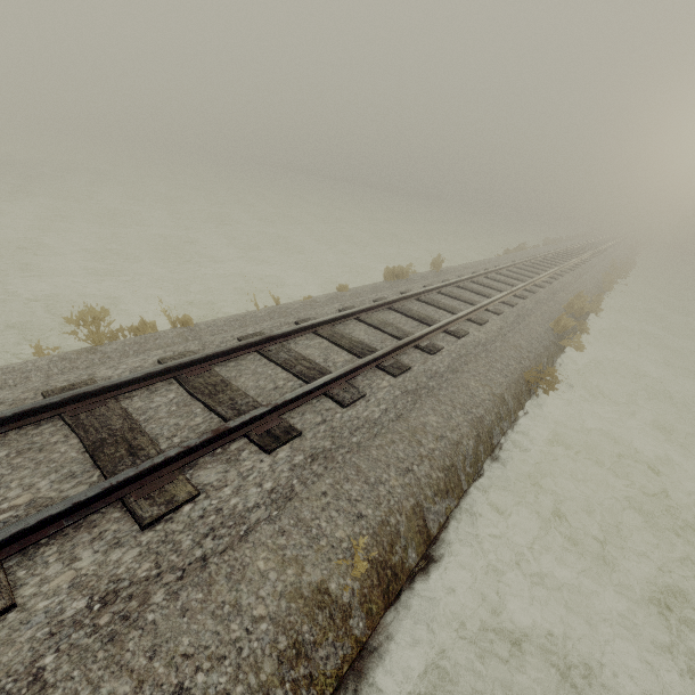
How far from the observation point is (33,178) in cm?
2065

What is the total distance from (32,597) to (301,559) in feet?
6.53

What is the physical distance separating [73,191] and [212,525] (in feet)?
77.2

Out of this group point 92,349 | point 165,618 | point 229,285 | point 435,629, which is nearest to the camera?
point 165,618

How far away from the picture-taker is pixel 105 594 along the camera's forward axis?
2.69 meters

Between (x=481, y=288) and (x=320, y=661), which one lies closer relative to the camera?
(x=320, y=661)

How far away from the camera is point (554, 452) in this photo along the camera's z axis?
24.2 feet

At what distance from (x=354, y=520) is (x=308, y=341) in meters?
3.77

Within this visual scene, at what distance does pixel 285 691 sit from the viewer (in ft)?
8.78

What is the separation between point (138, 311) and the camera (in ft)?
30.7

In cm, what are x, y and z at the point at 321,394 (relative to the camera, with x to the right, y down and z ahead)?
(-39, 71, 543)

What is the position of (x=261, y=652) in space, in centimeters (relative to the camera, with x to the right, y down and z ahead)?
(-64, 228, 268)

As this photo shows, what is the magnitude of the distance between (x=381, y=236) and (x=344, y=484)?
24.8 meters

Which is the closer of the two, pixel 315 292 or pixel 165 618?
pixel 165 618

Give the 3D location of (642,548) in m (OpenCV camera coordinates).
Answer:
(4.52, 3.09, 5.61)

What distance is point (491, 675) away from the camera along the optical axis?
3.70 meters

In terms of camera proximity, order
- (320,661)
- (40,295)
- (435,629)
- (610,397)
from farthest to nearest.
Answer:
(610,397) > (40,295) > (435,629) > (320,661)

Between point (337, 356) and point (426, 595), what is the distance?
3.81 meters

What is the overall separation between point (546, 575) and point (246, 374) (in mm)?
5011

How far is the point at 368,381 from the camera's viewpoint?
6.04 m

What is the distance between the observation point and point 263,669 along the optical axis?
104 inches

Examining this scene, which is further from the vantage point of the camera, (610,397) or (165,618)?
(610,397)
